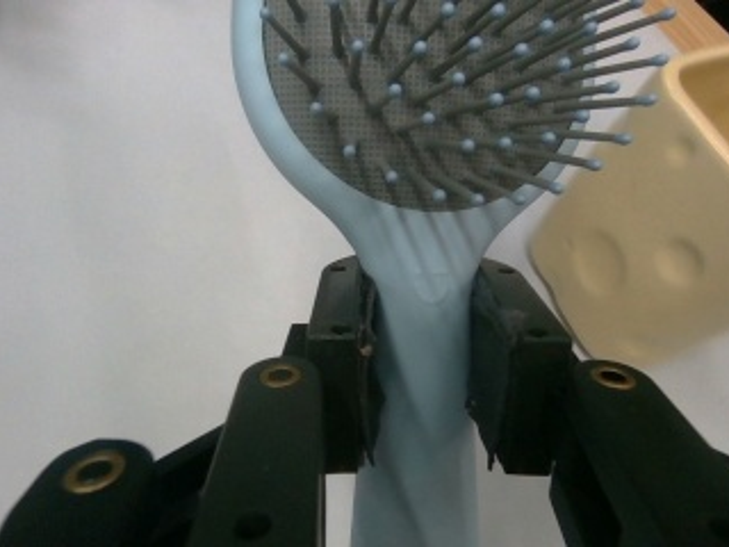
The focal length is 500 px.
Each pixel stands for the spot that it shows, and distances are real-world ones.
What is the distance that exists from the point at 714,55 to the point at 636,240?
0.07 metres

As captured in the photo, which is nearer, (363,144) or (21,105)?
(363,144)

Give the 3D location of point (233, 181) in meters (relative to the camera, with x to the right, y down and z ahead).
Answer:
(-0.065, -0.046, 0.247)

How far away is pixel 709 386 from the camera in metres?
0.23

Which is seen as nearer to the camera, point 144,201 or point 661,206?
point 661,206

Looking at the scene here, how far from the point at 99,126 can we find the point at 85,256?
76mm

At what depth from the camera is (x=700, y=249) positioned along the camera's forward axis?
0.510 ft

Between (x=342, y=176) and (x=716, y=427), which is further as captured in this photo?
(x=716, y=427)

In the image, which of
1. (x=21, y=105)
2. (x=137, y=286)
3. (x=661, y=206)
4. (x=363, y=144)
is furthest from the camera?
(x=21, y=105)

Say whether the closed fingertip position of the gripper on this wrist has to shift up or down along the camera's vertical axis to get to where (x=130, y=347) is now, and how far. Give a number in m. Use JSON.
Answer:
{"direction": "down", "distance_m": 0.024}

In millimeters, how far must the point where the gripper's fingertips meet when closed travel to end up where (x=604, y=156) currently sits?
117

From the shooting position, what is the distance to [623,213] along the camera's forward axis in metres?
0.18

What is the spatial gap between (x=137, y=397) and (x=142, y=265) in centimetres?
5.9

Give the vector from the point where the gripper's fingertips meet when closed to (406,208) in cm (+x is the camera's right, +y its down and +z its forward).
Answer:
(-0.4, -1.5, -4.3)

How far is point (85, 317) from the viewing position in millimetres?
205

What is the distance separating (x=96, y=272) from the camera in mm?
215

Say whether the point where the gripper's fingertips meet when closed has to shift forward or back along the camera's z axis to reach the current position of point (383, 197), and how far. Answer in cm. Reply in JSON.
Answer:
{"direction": "back", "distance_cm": 4.4}

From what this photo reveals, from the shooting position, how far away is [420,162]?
6.7 centimetres

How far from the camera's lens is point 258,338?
21.1 centimetres

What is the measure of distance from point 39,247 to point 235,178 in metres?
0.09

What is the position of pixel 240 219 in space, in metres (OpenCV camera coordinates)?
(-0.059, -0.026, 0.237)

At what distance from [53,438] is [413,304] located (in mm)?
174

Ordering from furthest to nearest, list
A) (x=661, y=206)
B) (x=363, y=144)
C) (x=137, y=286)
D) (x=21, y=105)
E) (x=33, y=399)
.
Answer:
(x=21, y=105) > (x=137, y=286) > (x=33, y=399) > (x=661, y=206) > (x=363, y=144)

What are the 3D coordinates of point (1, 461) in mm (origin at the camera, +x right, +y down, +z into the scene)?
(-130, 67, 177)

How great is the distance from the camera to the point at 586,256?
0.20m

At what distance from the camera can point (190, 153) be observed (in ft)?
0.82
